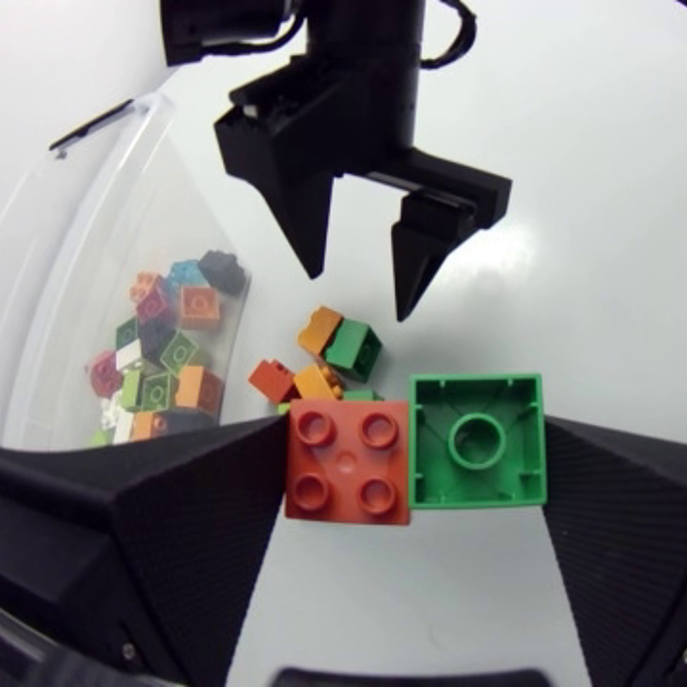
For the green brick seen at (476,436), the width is 3.1 cm.
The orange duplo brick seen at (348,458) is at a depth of 9.7 cm.
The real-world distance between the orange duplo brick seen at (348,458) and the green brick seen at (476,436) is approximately 3.0 cm.
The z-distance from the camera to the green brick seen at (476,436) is 9.6 cm.
